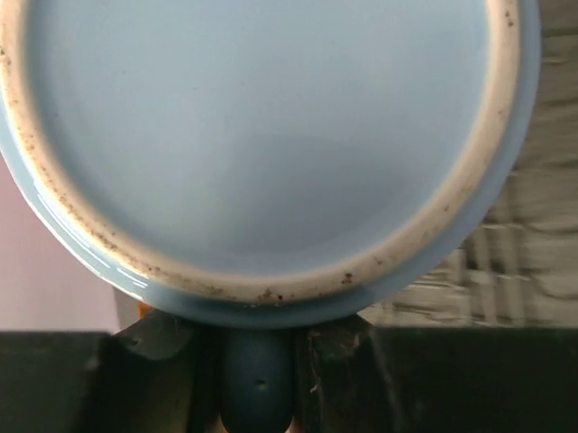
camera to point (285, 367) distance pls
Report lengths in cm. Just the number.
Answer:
9.0
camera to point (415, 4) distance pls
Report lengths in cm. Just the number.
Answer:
7.6
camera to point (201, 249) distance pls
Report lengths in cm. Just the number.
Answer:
7.4
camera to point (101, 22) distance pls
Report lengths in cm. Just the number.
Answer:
7.3
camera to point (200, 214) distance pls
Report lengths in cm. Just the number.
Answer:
7.5
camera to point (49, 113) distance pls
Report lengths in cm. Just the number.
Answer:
7.3
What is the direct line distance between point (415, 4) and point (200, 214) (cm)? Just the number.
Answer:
5.3
